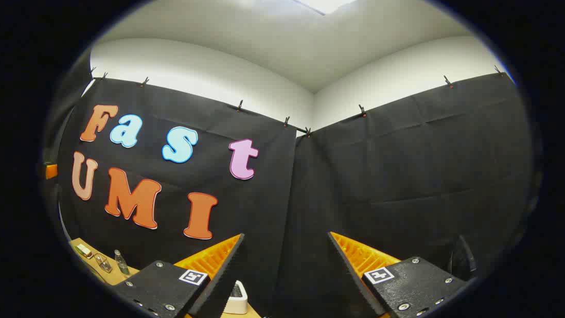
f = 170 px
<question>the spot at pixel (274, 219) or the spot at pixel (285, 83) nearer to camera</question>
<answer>the spot at pixel (274, 219)</answer>
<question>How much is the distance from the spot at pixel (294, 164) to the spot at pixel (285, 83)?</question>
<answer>approximately 1.762 metres</answer>
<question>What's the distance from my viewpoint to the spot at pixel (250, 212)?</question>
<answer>approximately 0.937 metres</answer>
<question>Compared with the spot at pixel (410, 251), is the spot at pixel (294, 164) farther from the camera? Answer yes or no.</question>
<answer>yes</answer>
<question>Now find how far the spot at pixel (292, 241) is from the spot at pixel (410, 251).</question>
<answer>approximately 0.769 metres</answer>
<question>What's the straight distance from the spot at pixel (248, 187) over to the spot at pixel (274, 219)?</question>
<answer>approximately 0.292 metres</answer>
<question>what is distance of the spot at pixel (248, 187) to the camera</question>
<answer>approximately 0.984 metres</answer>
